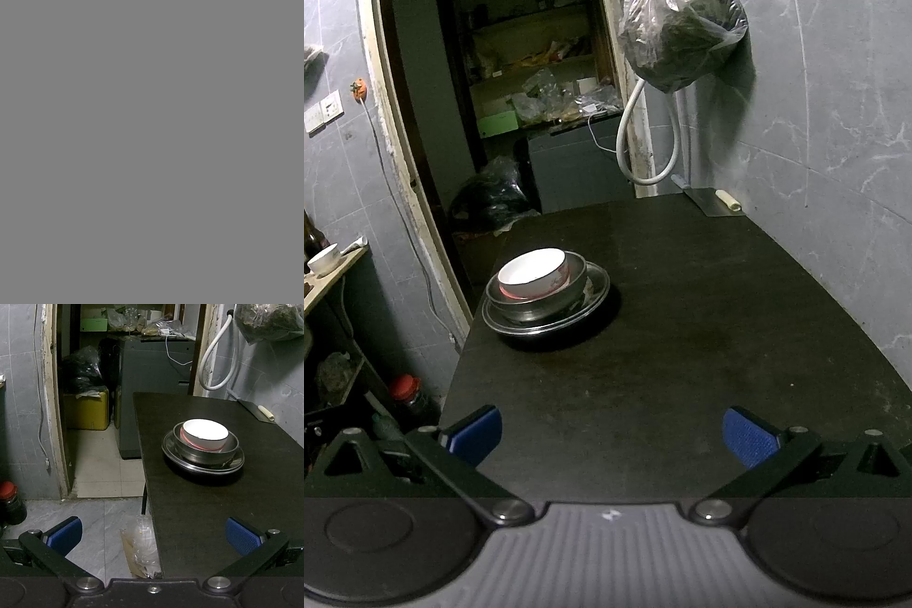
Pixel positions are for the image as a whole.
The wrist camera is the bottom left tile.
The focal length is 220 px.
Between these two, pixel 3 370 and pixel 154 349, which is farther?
pixel 154 349

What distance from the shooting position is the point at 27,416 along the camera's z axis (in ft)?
3.160

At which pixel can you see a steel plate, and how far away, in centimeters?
(206, 470), 36.1 centimeters

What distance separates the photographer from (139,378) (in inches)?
52.72

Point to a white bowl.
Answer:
(205,435)

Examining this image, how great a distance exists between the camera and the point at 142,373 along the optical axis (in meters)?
1.326

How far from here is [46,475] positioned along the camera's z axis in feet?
3.872

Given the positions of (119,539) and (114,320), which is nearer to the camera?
(119,539)

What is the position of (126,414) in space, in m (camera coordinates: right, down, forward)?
(-0.172, -0.276, 1.476)

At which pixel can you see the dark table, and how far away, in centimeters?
(256, 498), 36.2 centimeters

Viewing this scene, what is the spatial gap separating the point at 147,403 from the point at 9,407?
726 mm

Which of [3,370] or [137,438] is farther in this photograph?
[137,438]

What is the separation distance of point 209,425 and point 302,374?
16.67 inches

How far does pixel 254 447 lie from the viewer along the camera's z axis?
51.9 cm

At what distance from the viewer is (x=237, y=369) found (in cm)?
92.3

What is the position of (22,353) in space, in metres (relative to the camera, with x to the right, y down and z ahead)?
(-0.576, -0.461, 0.796)

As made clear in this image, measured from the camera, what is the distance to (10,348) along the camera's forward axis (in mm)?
768

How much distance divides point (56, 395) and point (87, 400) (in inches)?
33.73

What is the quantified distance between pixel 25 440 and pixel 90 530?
59.8cm

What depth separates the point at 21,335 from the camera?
2.452ft
